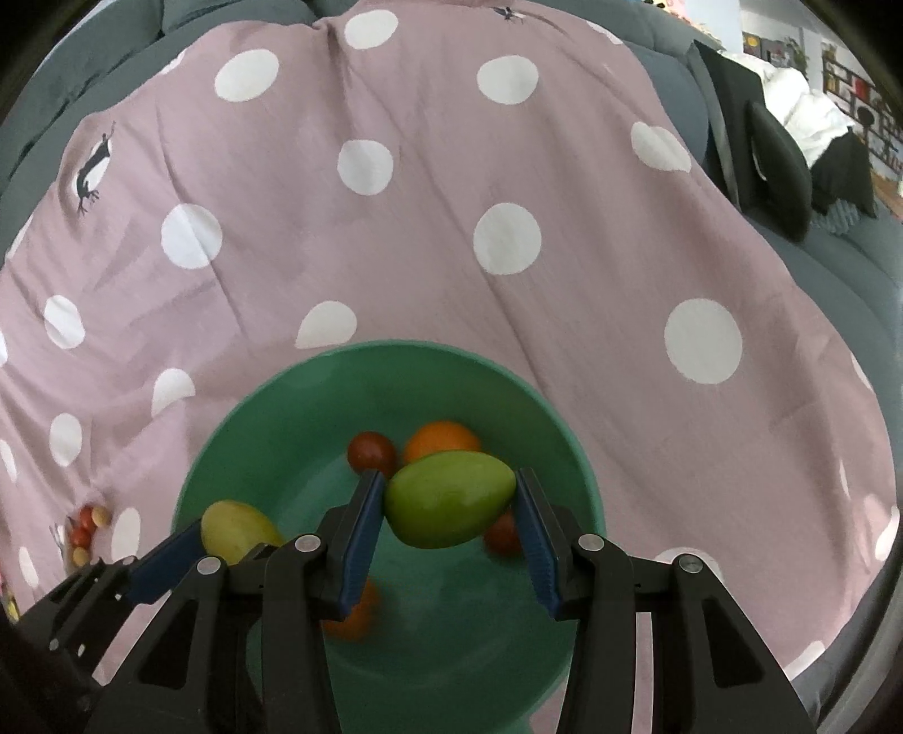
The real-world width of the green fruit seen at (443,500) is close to 44 mm.
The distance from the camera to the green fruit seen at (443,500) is 103 mm.
